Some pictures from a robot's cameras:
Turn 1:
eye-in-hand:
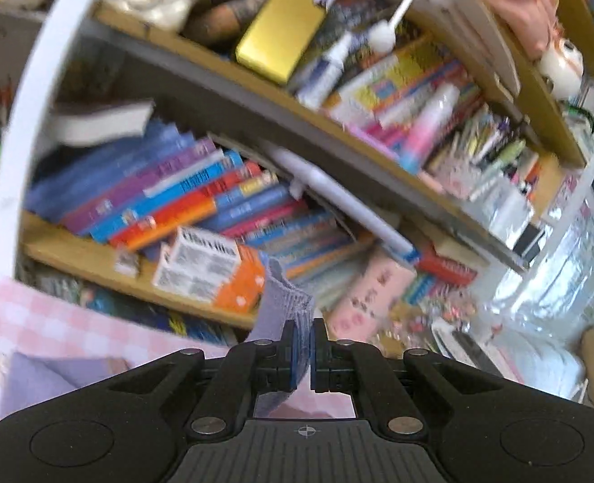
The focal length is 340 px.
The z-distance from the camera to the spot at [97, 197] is 15.3 inches.
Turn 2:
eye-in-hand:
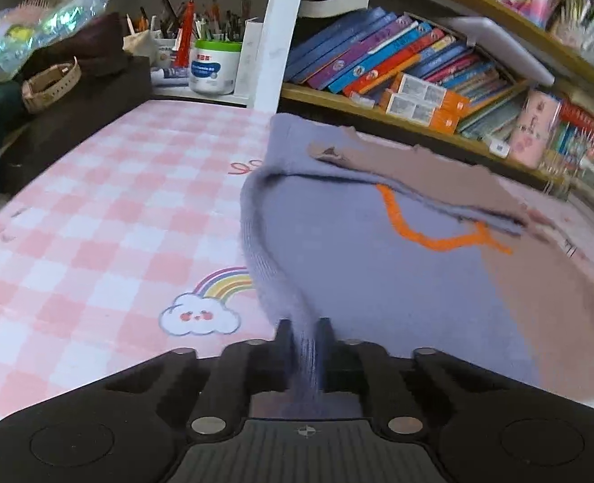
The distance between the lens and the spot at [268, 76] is 19.2 inches.
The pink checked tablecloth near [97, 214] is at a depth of 8.7 inches.
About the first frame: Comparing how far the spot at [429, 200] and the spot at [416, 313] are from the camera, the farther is the spot at [416, 313].
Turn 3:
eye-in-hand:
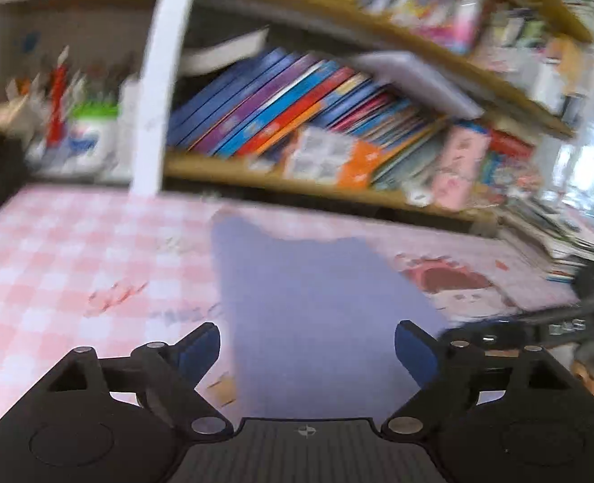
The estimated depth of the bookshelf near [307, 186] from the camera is 20.6 inches.
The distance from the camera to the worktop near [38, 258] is 9.9 inches.
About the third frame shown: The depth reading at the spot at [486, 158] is 28.5 inches.
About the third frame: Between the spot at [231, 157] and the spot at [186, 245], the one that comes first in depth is the spot at [186, 245].
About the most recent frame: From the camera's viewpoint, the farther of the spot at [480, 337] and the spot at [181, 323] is the spot at [181, 323].
